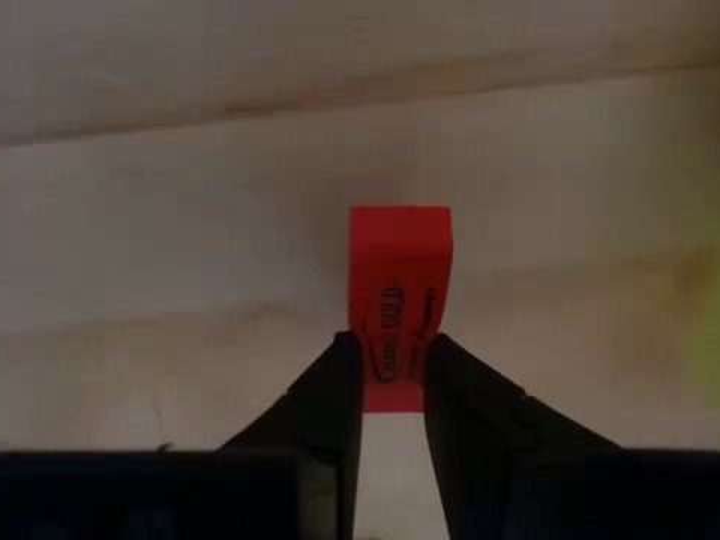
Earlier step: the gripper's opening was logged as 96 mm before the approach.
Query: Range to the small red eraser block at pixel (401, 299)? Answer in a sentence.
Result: I'd say 0.092 m.
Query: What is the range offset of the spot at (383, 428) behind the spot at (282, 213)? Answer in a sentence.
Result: The gap is 0.045 m.
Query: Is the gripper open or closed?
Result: Partly closed, around the red block
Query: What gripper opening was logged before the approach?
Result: 96 mm
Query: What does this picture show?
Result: A dark two-fingered gripper is at a red block with black printing on it, above a pale wooden surface.
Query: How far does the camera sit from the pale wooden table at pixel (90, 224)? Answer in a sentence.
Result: I'd estimate 0.103 m.
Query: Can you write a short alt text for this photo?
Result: Black gripper fingers on either side of a red block over pale wood.
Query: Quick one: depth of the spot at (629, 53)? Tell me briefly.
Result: 0.095 m or so.
